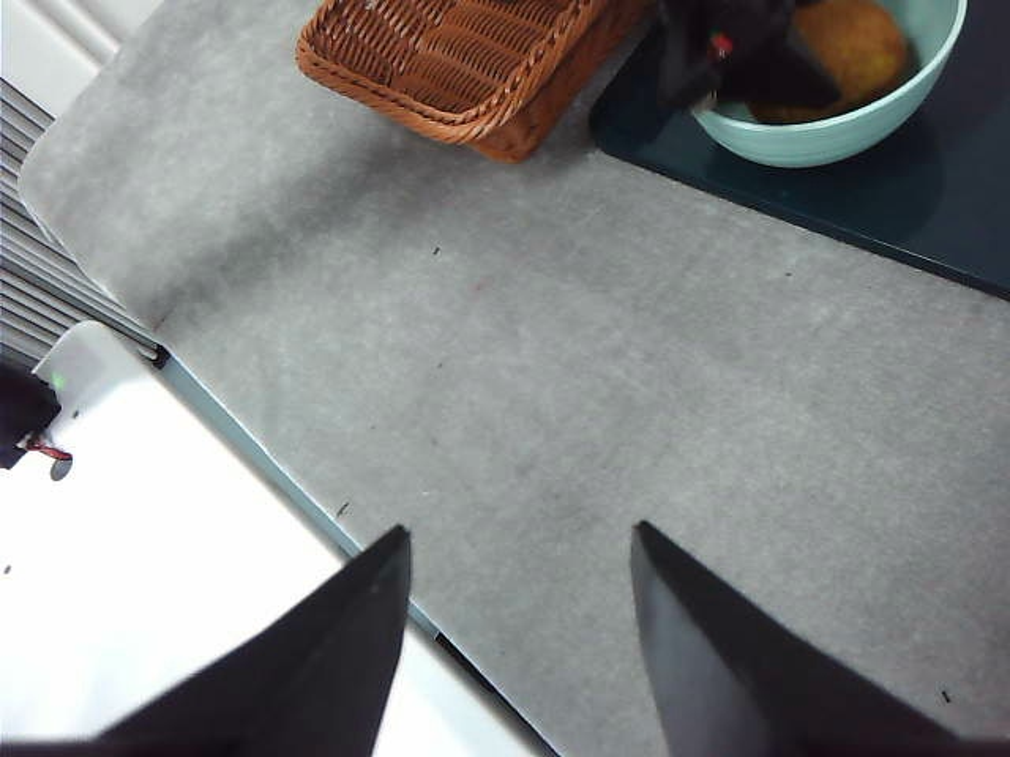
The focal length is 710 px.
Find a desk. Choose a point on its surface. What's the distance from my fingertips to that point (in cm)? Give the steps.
Where the fingertips would meet: at (523, 547), depth ≈ 12.3 cm
Desk: at (600, 396), depth ≈ 34.1 cm
Ahead = object depth - fingertip depth = 34.1 - 12.3 = 21.8 cm
Right of the fingertips ≈ 3.9 cm
Down from the fingertips ≈ -2.0 cm
Straight-line distance = sqrt(ahead^2 + right^2 + down^2) = sqrt(21.8^2 + 3.9^2 + (-2.0)^2) = 22.2 cm
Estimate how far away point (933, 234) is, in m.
0.308
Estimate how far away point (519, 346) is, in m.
0.371
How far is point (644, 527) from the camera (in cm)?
12.1
